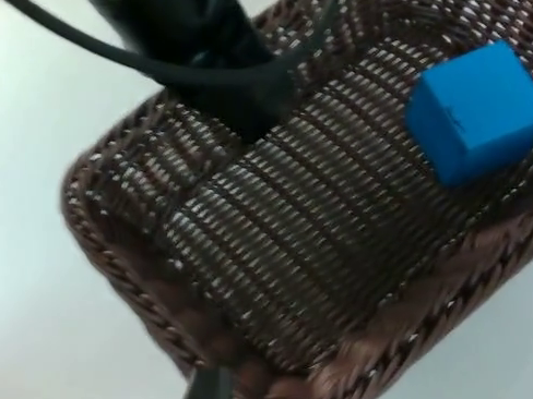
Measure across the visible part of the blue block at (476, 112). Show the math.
Physical size ≈ 7.3 cm
Edges: (455, 59), (499, 168)
Size in pixels = √((499 − 455)² + (168 − 59)²) = 118 px
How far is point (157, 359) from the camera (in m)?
0.414
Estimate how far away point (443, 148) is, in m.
0.392
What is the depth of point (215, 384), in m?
0.106
